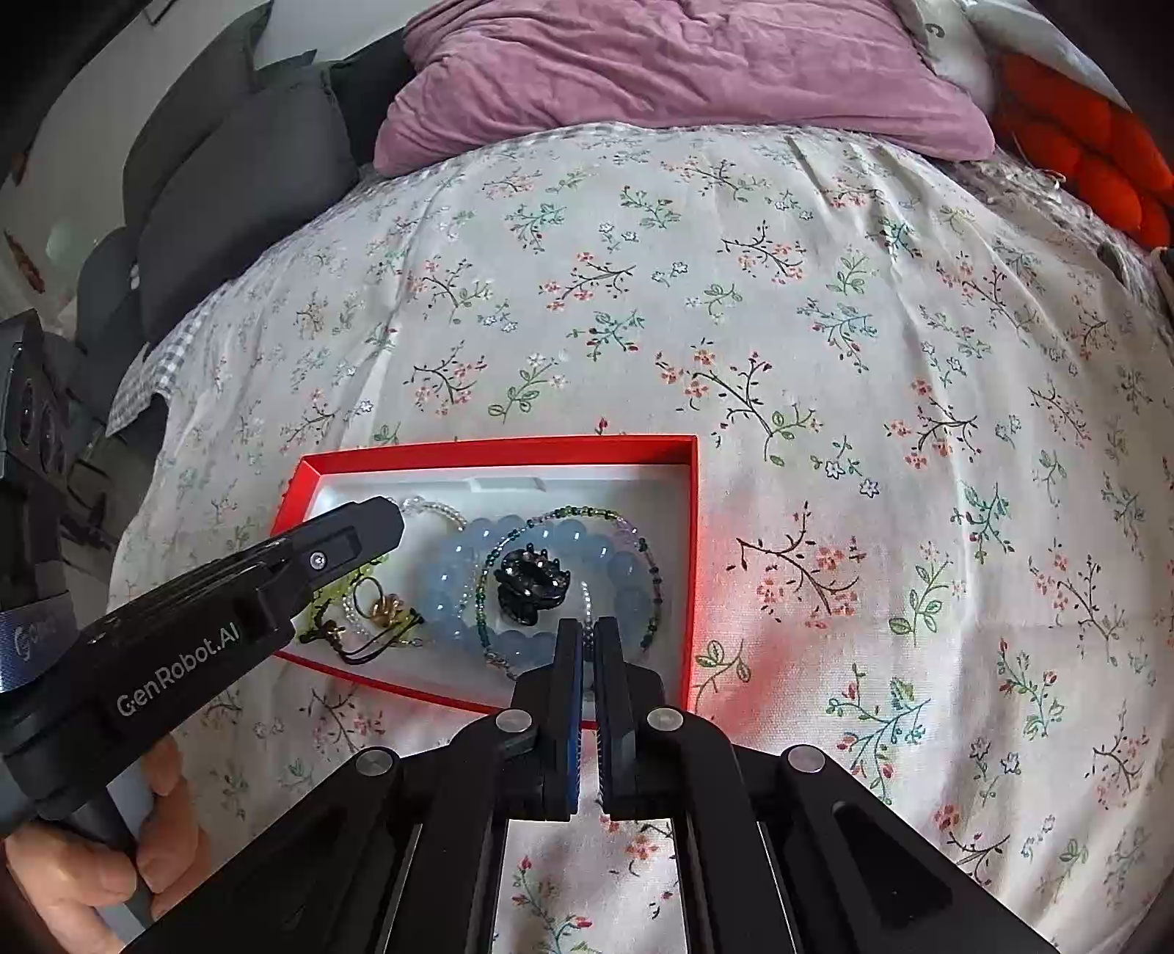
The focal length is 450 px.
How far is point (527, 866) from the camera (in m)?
0.137
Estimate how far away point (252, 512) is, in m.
0.248
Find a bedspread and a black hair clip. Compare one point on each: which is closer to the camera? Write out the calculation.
Bedspread: pixel (927, 402), depth ≈ 17.6 cm
Black hair clip: pixel (532, 581), depth ≈ 14.3 cm
Depths: 14.3 < 17.6
Closer to the camera: black hair clip
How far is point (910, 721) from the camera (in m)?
0.125
